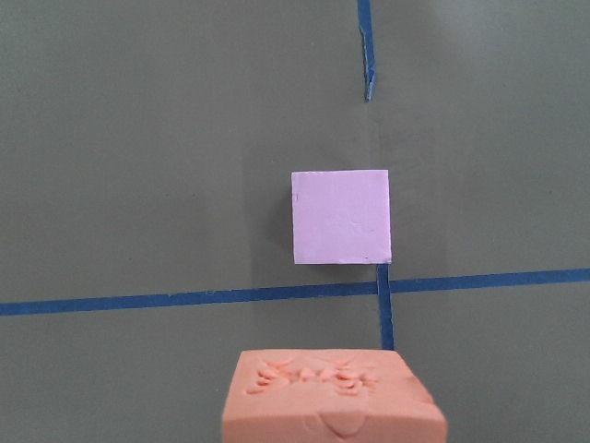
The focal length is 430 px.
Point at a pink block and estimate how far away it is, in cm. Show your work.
Pixel: (341, 207)
Endpoints: (293, 219), (389, 215)
Apparent size = √((389 − 293)² + (219 − 215)²) = 96 px
Actual size ≈ 6.1 cm
Distance from the camera = focal length × actual size / apparent size = 430 × 6.1 / 96 = 27.3 cm
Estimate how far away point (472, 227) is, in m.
0.328
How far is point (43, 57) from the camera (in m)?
0.337
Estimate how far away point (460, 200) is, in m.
0.329
